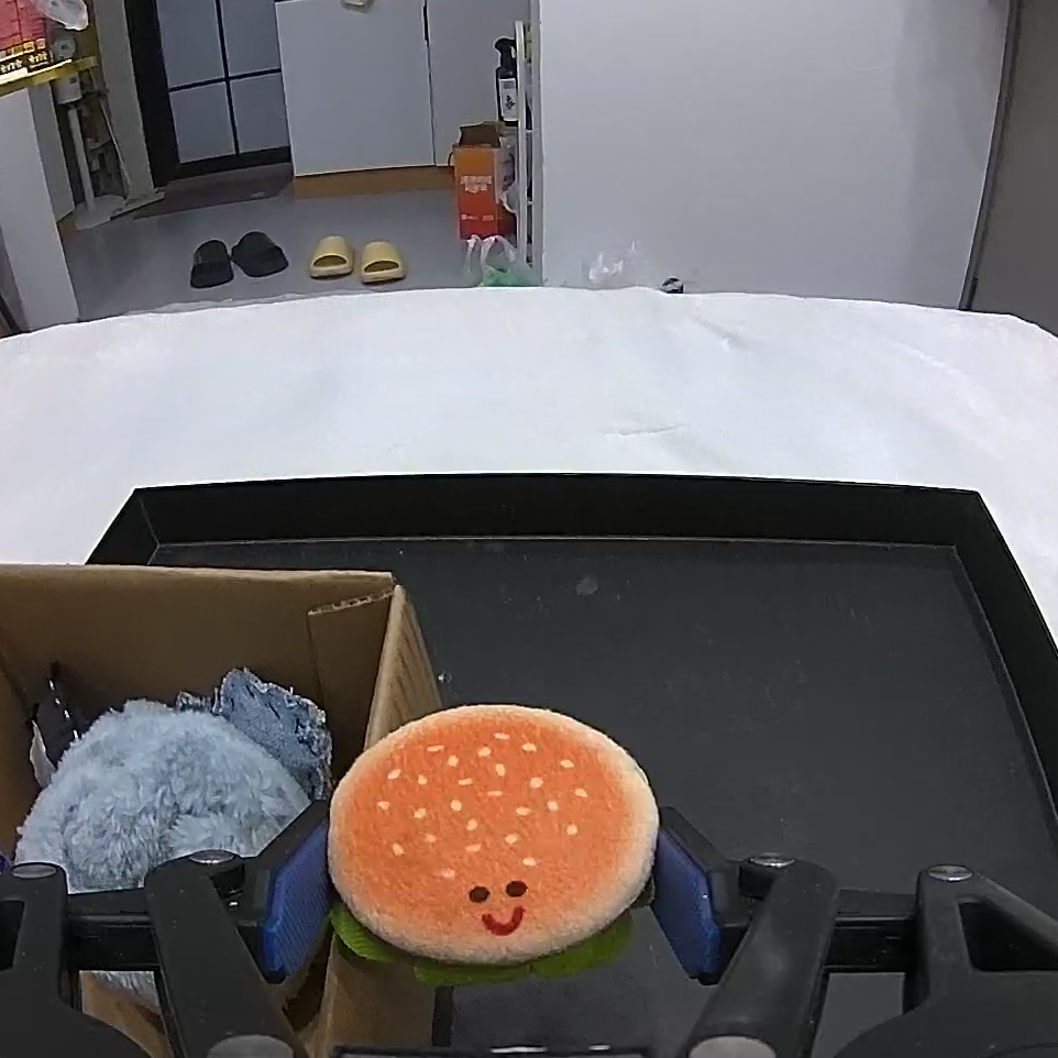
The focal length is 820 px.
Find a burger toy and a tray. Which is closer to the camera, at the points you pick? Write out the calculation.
Burger toy: at (492, 834), depth ≈ 11.3 cm
Tray: at (1023, 669), depth ≈ 28.9 cm
Compare the depths: 11.3 < 28.9
Closer: burger toy
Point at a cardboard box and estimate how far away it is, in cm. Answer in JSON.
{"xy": [165, 603], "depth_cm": 22.3}
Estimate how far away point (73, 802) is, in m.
0.191
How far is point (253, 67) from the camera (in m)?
2.440
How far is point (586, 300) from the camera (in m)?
0.595
